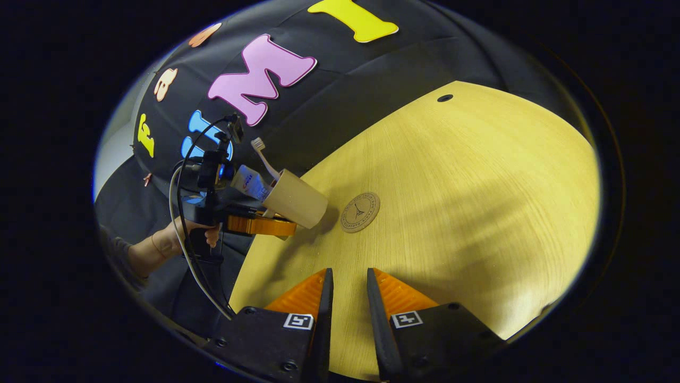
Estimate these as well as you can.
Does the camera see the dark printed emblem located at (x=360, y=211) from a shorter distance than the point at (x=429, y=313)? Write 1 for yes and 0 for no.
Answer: 0
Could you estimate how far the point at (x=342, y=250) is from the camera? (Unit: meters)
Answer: 0.268
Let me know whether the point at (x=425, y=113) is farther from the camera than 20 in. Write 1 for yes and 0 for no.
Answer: 0
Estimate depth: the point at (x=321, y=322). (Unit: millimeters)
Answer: 72
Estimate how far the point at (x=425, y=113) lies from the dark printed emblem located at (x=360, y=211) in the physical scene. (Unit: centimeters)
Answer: 34.6
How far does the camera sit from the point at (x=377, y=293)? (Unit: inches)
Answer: 4.0
